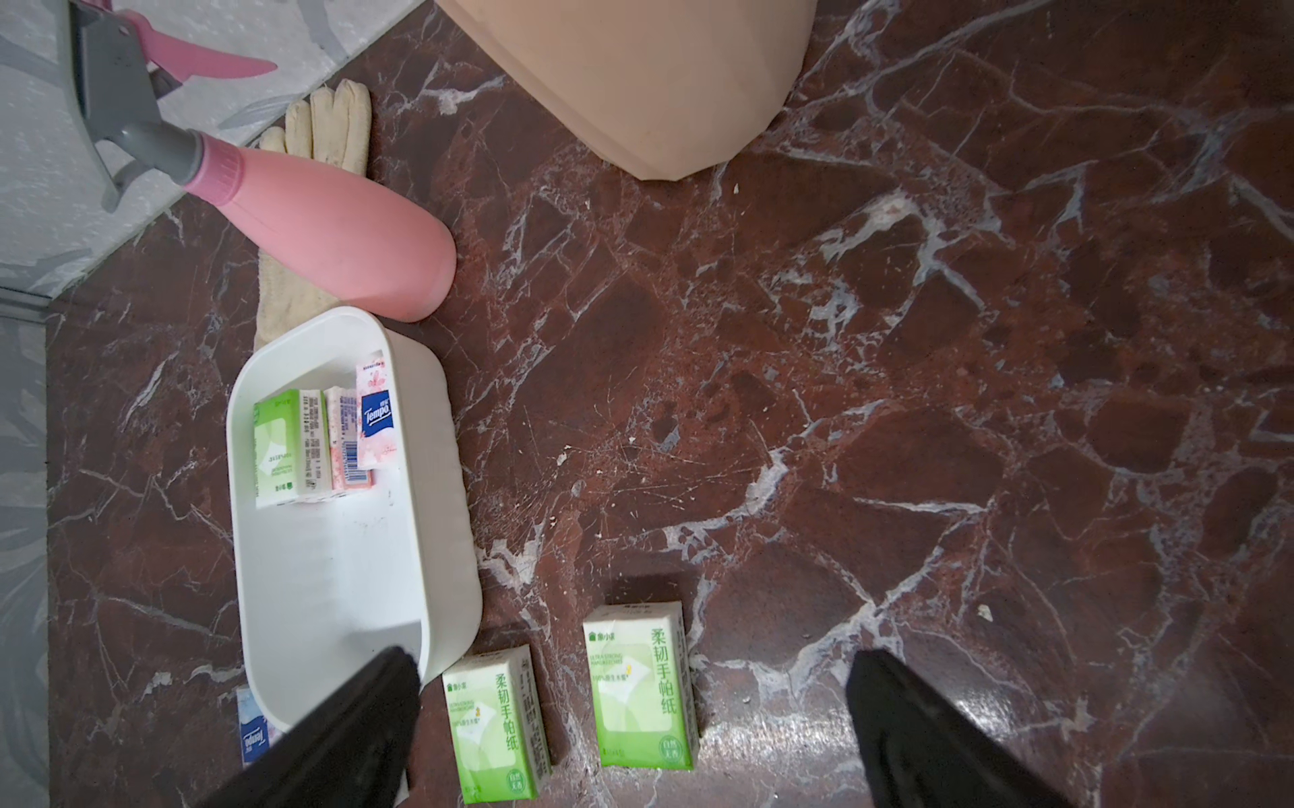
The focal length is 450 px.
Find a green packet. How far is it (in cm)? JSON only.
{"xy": [496, 725], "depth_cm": 27.7}
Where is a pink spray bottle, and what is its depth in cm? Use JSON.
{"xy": [344, 231], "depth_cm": 28.3}
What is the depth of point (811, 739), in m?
0.243
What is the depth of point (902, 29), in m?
0.257
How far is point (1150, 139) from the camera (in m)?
0.215
